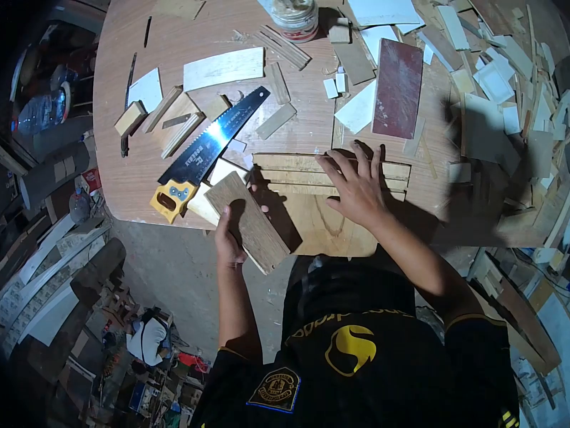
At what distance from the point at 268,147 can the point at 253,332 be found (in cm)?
39.8

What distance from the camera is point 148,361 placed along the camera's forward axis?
1.664 meters

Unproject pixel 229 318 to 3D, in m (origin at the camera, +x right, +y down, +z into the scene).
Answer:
(-0.116, 0.205, 0.393)

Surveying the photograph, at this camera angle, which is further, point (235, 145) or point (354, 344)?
point (235, 145)

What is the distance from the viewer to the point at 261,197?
519 mm

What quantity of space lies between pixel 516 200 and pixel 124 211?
4.335ft

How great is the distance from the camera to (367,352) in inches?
8.74

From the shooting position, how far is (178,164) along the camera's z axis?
0.494 m

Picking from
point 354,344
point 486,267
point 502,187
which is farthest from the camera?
point 486,267

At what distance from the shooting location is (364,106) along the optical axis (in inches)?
15.41

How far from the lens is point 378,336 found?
89.5cm

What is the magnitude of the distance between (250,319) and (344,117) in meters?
0.461

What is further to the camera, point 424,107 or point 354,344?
point 424,107

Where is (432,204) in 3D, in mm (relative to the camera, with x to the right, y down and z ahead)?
(374, -27, 466)

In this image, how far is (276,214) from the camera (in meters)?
0.533

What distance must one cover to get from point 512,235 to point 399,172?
574 mm

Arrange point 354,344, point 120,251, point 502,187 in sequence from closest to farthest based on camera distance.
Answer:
point 354,344 < point 502,187 < point 120,251

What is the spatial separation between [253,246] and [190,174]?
238 mm

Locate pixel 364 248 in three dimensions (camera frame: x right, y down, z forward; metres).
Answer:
(0.207, 0.091, 0.547)

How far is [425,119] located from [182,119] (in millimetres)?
562

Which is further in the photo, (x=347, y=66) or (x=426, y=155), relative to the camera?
(x=426, y=155)

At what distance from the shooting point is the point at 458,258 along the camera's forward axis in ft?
4.417

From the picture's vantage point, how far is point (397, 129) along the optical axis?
1.253 ft
